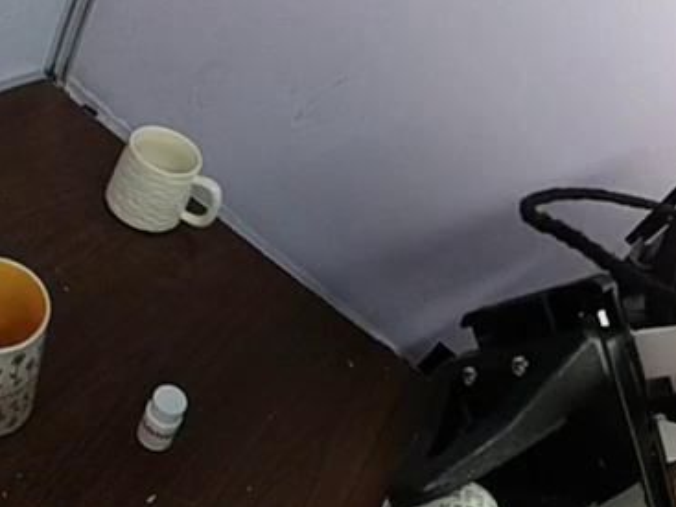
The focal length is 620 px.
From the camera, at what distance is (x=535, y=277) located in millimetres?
734

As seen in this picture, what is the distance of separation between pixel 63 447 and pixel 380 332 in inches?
18.69

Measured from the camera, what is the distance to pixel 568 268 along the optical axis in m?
0.71

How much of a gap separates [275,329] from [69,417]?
0.27 metres

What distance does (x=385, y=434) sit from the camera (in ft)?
2.18

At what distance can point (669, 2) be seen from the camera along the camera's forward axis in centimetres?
56.2

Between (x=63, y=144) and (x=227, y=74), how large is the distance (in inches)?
9.08

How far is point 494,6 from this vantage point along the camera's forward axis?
639mm

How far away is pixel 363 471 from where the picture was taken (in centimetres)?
61.0

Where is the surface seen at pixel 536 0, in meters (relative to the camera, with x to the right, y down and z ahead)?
(0.207, -0.282, 0.619)

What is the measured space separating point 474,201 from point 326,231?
20.0 centimetres

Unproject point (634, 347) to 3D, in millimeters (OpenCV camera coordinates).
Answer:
(105, 33, 200)

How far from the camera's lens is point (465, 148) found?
0.71m

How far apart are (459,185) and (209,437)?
40.5cm

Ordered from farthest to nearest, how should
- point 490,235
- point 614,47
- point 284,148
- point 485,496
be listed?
point 284,148 > point 490,235 > point 614,47 > point 485,496

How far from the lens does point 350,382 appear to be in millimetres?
697

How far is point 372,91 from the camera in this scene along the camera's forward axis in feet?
2.39

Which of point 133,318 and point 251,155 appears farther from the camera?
point 251,155

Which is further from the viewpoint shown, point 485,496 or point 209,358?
point 209,358

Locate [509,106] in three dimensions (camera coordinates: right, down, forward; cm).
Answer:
(19.0, -17.0, 67.3)

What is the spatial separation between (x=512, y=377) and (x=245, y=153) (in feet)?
2.21

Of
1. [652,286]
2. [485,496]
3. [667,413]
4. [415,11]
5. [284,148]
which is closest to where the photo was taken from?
[485,496]
